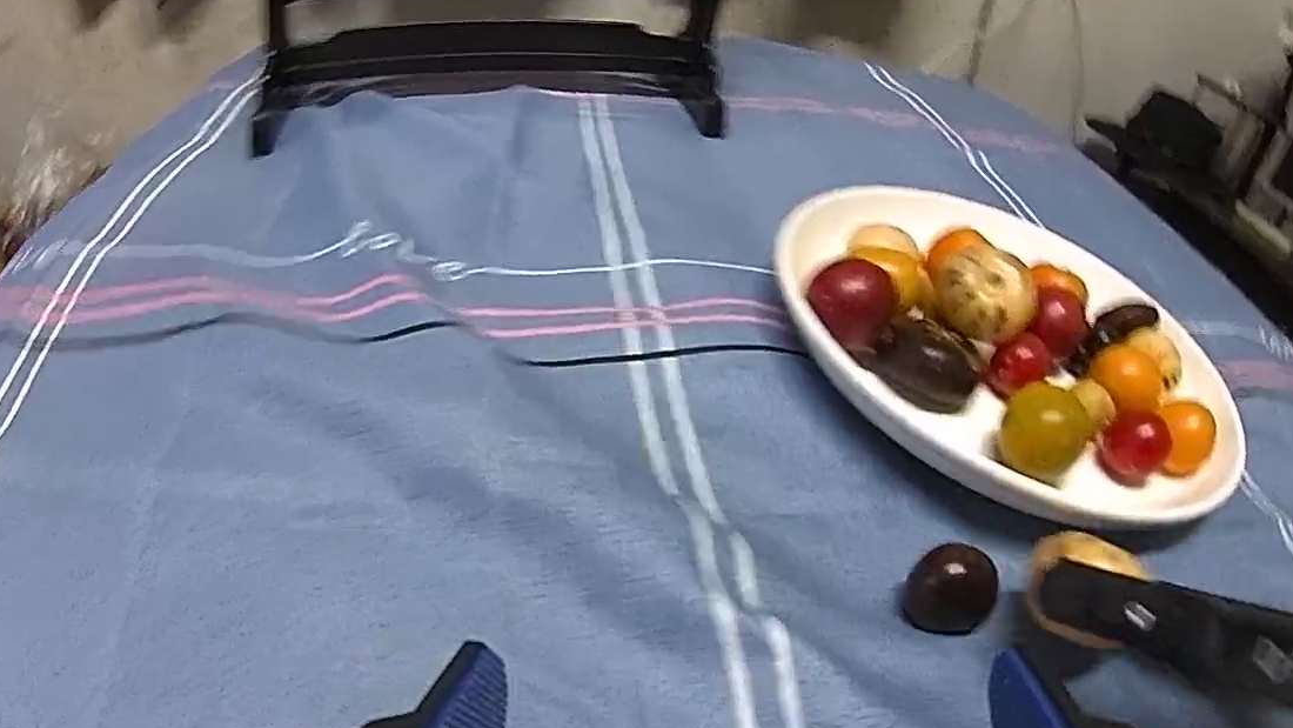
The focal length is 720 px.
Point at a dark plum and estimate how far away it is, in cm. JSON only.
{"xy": [949, 587], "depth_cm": 21.5}
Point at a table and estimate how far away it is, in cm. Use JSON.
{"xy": [274, 531], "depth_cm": 19.6}
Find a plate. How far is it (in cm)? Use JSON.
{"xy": [980, 473], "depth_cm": 24.2}
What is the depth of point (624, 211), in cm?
38.0
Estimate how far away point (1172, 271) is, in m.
0.50
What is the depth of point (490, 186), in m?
0.37
